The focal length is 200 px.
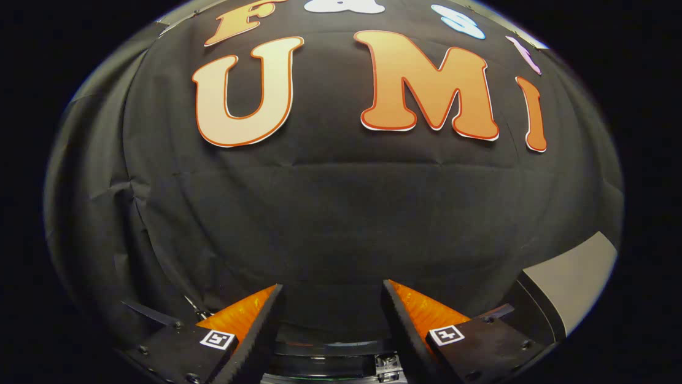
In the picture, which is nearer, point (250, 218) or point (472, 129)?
point (472, 129)

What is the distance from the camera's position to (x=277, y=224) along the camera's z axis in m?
0.492

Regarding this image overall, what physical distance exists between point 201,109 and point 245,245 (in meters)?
0.479

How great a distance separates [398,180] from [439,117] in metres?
0.209

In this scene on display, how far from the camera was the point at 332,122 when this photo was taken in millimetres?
411

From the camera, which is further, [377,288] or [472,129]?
[377,288]

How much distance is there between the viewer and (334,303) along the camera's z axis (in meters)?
0.570

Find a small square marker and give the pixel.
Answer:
(217, 339)

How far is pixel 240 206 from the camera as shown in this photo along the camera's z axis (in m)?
0.482

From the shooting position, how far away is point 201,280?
535 millimetres

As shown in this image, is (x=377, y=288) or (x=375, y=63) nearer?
(x=375, y=63)

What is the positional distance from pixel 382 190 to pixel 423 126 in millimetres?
198

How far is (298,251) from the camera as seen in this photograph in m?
0.513

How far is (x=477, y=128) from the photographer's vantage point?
15.42 inches

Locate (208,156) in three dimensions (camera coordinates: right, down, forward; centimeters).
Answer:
(-35.7, -11.9, 44.2)

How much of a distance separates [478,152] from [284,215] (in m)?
0.539

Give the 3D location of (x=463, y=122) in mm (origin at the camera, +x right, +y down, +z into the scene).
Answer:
(303, -203, 392)

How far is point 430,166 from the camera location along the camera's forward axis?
1.411 ft
